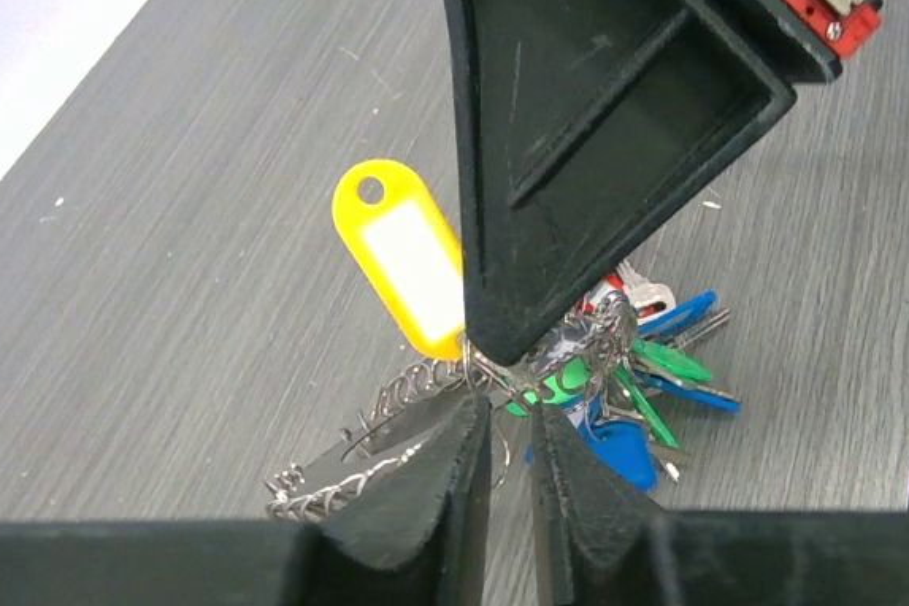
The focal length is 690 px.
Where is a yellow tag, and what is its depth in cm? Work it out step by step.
Pixel: (402, 256)
Edge pixels: (355, 165), (460, 338)
Apparent span = √((460 - 355)² + (338 - 165)²) = 202 px
Real span ≈ 4.5 cm
Depth = focal length · real span / apparent span = 690 · 4.5 / 202 = 15.4 cm
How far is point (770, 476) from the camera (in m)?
0.252
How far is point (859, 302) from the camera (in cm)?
27.4
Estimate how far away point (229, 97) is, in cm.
52.4
